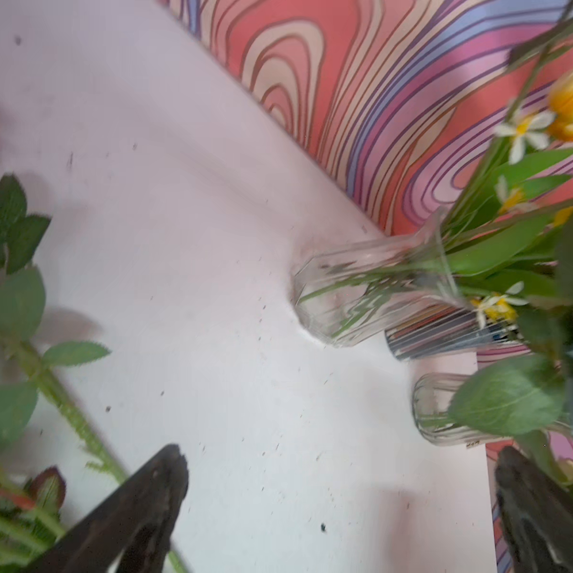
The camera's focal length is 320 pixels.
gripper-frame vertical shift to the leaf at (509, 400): 2.5 cm down
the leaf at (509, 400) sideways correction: 8.1 cm to the right
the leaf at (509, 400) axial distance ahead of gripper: 4.7 cm
